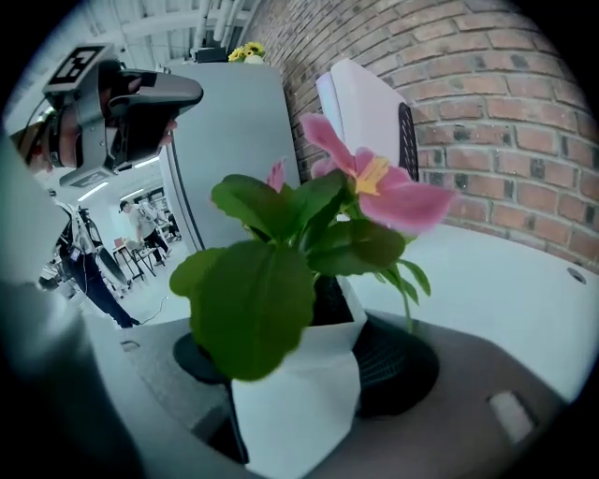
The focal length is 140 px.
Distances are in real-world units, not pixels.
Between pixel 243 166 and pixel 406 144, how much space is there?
540 mm

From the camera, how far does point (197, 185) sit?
42.7 centimetres

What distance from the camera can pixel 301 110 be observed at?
55.2 centimetres

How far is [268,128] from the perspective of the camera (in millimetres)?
515

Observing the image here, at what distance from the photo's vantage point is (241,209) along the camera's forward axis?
0.067m

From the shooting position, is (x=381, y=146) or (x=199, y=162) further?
(x=199, y=162)

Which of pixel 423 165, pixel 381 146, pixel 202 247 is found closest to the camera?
pixel 381 146

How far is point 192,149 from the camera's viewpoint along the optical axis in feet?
1.255

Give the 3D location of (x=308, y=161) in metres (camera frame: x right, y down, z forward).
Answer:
(0.036, -0.385, 0.667)

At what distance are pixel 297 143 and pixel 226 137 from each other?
1.251ft

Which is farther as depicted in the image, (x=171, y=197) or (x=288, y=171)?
(x=288, y=171)

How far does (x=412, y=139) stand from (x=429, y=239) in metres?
0.247

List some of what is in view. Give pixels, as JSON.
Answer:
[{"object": "pink bloom", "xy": [374, 182]}, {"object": "white pot", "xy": [304, 393]}]

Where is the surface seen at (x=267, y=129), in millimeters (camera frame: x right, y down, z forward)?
(-146, -464, 515)

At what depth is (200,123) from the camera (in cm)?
36.8

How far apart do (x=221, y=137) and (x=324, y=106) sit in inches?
17.18

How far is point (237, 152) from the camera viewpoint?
1.567 ft

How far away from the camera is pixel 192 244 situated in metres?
0.441
